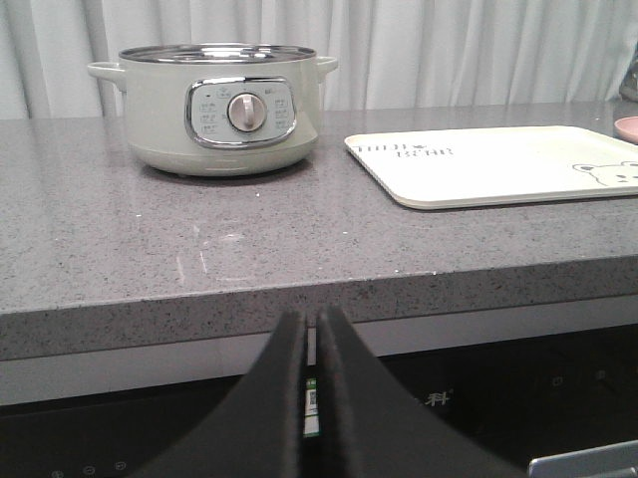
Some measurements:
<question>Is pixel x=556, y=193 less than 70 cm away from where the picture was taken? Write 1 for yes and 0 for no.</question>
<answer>1</answer>
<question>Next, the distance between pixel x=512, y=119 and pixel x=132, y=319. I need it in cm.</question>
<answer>78.2 cm</answer>
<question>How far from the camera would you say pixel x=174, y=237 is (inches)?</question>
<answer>17.3 in</answer>
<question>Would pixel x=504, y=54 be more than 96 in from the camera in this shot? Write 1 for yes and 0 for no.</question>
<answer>0</answer>
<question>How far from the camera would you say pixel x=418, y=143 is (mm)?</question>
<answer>714 mm</answer>
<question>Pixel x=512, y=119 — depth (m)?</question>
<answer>0.900 m</answer>
